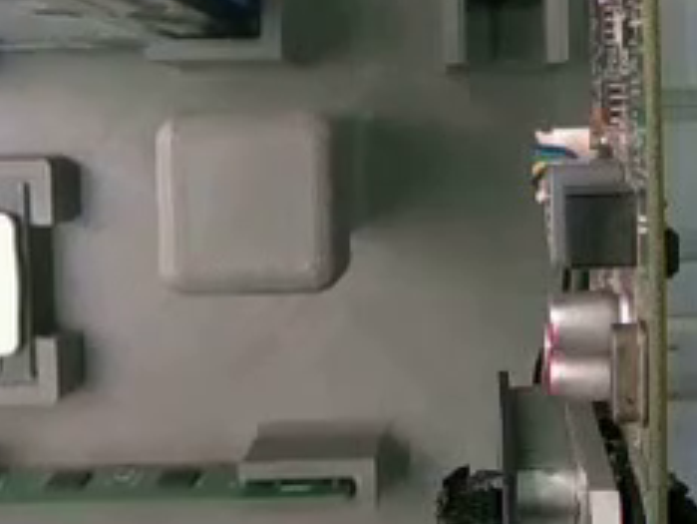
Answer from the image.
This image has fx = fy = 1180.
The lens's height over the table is 0.33 m.
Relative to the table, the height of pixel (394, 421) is 0.00 m.
